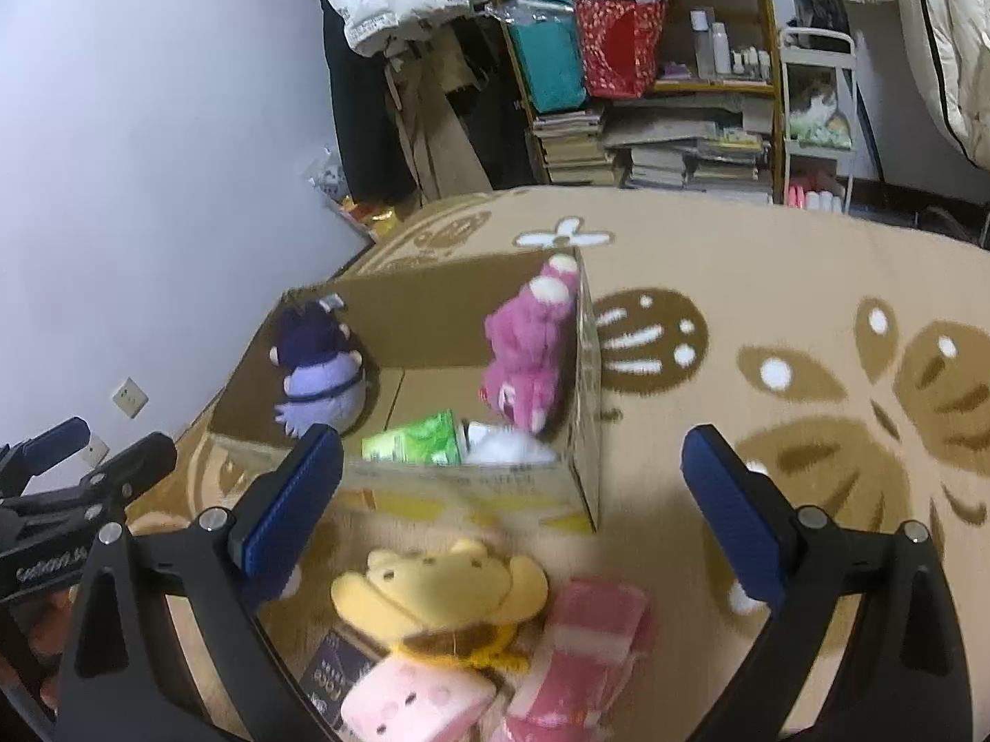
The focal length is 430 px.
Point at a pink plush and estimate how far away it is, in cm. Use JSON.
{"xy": [525, 355], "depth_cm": 23.6}
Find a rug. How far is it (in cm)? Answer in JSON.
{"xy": [825, 293], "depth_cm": 30.9}
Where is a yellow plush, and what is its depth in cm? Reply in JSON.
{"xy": [446, 592], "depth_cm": 17.9}
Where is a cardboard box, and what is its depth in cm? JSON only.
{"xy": [576, 492], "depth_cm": 18.1}
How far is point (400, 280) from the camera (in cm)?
29.7
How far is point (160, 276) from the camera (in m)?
0.852
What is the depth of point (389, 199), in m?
1.183
